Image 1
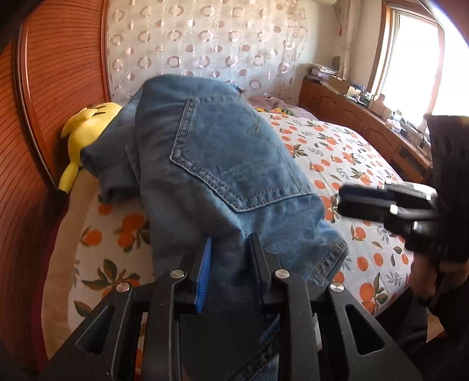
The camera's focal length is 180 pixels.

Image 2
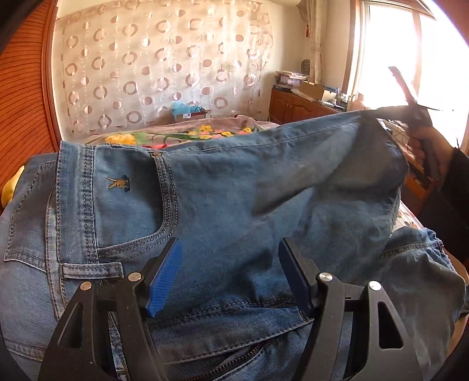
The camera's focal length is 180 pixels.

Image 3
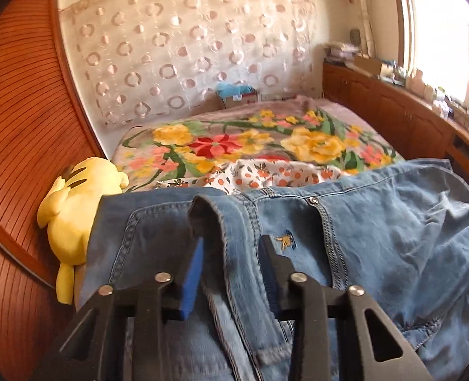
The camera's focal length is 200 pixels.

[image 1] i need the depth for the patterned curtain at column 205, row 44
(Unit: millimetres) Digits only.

1351

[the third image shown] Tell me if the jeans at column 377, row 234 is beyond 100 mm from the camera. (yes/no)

yes

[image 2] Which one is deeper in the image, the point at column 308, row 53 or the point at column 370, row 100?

point at column 308, row 53

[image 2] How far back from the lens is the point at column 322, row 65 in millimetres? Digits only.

1444

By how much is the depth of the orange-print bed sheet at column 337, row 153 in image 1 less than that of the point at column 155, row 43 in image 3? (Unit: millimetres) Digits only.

869

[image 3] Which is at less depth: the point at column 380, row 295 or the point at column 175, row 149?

point at column 380, row 295

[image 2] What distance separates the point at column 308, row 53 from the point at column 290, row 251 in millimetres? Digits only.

2435

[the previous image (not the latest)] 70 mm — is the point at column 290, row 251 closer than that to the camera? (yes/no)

no

